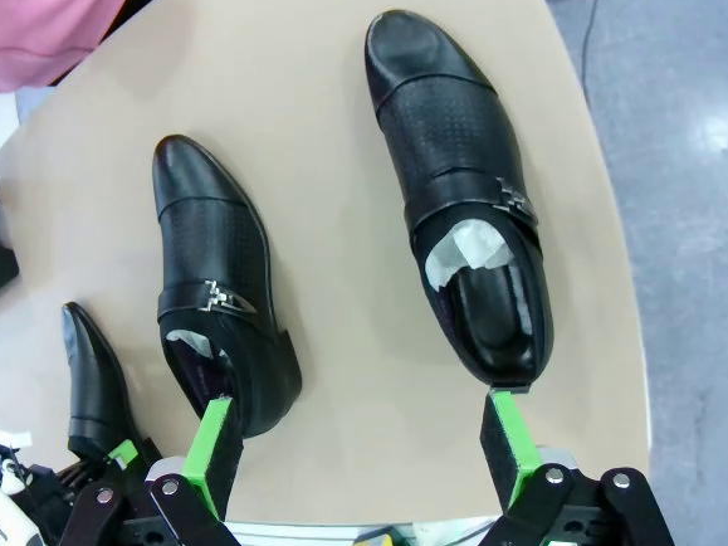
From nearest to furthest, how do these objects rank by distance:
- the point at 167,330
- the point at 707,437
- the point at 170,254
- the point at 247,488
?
the point at 167,330
the point at 170,254
the point at 247,488
the point at 707,437

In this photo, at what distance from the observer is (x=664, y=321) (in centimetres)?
107.9

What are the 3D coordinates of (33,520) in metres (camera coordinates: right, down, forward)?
(-0.306, 0.229, 0.297)

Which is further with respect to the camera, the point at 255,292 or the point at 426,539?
the point at 426,539

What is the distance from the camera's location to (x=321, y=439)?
43.4cm

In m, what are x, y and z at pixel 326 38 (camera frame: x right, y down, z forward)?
(-0.030, -0.191, 0.339)

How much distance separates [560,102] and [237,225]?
274mm

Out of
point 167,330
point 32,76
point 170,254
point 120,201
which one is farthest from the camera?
point 32,76

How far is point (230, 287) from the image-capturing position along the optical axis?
35.1cm

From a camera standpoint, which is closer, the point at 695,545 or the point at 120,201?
the point at 120,201

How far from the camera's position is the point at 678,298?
1055mm

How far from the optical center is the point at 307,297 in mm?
400

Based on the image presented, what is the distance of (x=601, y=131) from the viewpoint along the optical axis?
1.05m

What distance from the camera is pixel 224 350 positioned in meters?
0.34

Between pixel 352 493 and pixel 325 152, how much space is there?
337 mm

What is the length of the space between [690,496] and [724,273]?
772mm

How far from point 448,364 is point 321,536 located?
0.47 m

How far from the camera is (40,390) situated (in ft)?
1.99

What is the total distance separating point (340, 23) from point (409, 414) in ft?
1.12

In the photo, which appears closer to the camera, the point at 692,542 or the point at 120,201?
the point at 120,201

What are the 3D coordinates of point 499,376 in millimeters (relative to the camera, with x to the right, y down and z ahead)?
(87, 66, 277)

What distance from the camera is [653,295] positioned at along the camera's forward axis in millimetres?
1081

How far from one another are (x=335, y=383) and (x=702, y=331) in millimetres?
1175
